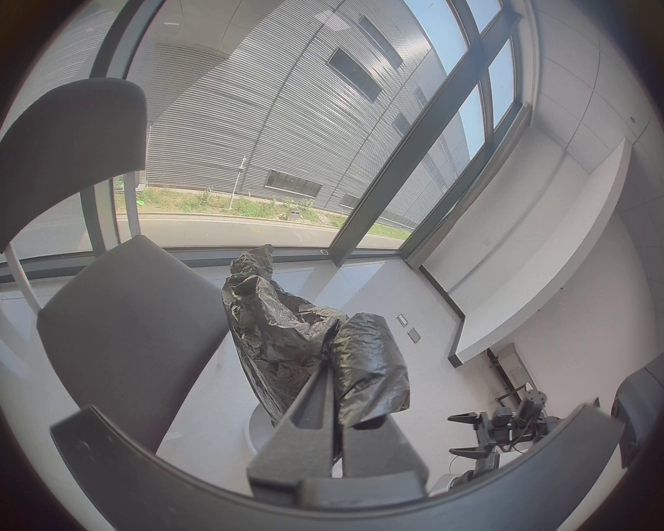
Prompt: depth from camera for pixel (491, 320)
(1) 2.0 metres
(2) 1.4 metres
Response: (2)

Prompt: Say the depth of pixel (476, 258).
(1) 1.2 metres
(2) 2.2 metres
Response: (2)

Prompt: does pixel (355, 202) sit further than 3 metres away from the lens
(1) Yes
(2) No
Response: (2)

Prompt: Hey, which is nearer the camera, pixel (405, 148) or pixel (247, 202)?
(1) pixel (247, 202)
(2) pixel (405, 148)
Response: (1)

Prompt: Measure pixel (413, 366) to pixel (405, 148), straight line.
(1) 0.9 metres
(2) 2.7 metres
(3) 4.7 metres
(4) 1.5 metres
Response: (4)

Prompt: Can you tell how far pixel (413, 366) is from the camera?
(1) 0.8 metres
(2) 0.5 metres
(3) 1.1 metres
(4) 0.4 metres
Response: (3)

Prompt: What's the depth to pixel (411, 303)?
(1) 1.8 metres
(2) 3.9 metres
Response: (1)

